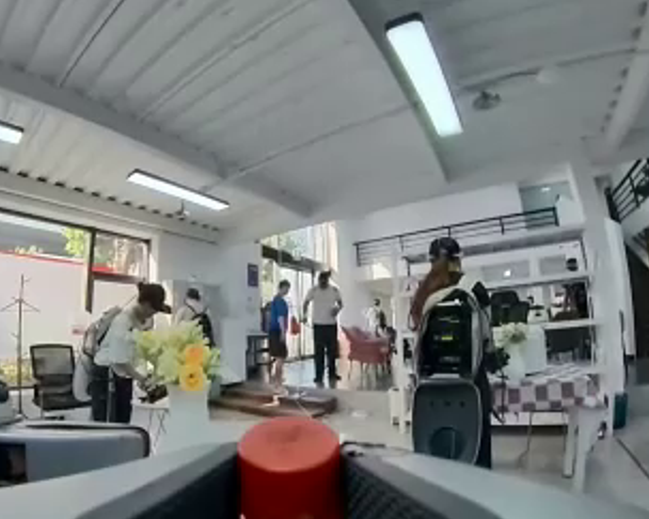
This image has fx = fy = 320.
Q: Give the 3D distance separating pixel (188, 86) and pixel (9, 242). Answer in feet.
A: About 11 feet
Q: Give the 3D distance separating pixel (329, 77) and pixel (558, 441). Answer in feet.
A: About 12 feet
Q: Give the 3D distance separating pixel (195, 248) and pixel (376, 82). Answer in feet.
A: About 13 feet
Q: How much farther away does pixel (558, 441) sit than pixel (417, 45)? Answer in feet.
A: About 2 feet
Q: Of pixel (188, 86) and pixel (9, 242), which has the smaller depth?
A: Pixel (188, 86)
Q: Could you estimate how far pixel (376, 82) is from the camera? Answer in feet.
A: About 8 feet
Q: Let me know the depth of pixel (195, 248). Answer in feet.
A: About 17 feet
